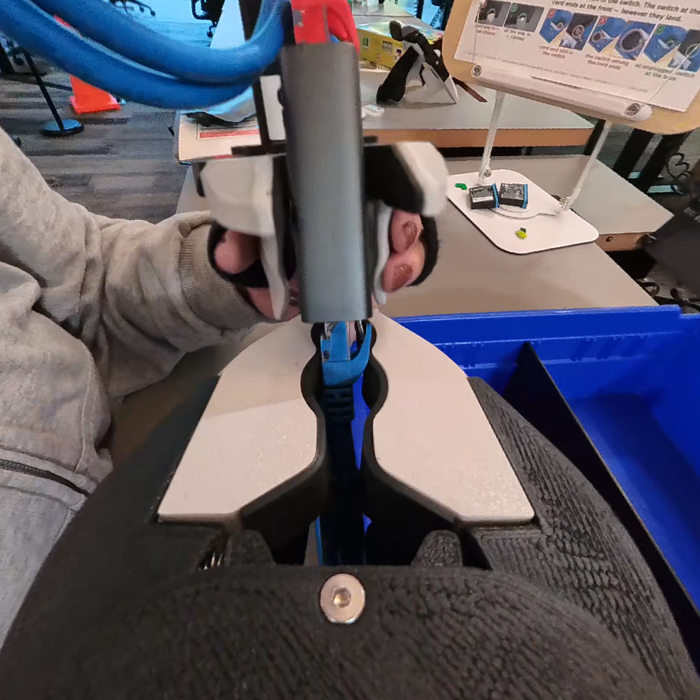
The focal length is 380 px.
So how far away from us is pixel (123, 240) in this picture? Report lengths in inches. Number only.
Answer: 11.9
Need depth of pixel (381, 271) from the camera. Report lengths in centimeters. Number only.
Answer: 13.1
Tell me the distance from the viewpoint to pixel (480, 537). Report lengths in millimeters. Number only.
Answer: 63
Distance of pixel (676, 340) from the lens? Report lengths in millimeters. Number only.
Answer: 311
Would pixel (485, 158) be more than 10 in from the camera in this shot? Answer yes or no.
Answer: yes
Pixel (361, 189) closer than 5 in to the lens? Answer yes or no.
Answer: yes
